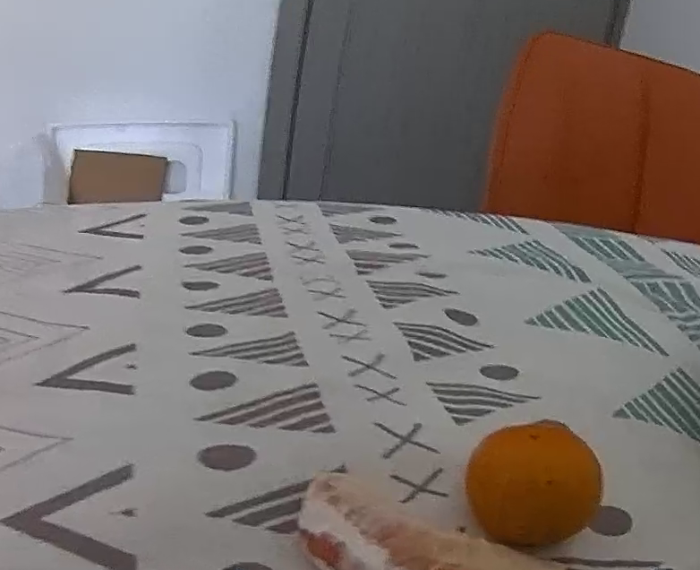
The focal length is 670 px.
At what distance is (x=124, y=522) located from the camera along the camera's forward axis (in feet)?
0.589

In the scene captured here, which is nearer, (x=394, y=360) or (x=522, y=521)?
(x=522, y=521)

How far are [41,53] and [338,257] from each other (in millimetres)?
1382

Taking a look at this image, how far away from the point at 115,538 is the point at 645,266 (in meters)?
0.389

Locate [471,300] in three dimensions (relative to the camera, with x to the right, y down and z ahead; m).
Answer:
(0.063, 0.008, 0.346)

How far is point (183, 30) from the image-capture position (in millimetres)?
1462

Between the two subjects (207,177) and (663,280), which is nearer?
(663,280)

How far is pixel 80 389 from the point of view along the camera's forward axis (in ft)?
0.790

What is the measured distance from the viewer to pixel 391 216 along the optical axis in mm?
457

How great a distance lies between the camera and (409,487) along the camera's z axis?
0.683ft

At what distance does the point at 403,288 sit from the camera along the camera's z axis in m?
0.347

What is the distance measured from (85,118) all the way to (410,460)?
4.978 feet

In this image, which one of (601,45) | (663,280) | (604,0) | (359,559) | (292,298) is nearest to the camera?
(359,559)

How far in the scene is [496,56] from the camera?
1.598 meters

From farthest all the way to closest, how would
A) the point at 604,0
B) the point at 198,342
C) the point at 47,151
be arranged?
the point at 604,0 → the point at 47,151 → the point at 198,342

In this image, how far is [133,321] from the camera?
29.2 centimetres

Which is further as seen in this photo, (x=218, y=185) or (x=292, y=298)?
(x=218, y=185)

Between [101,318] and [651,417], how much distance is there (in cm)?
25.0

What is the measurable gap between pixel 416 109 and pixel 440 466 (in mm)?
1501

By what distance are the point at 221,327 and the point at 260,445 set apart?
0.294 feet

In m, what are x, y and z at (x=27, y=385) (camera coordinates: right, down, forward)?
(-0.129, 0.034, 0.241)

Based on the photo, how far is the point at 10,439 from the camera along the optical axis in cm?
21.0

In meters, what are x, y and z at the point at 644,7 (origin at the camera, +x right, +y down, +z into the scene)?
(0.713, -0.754, 1.503)
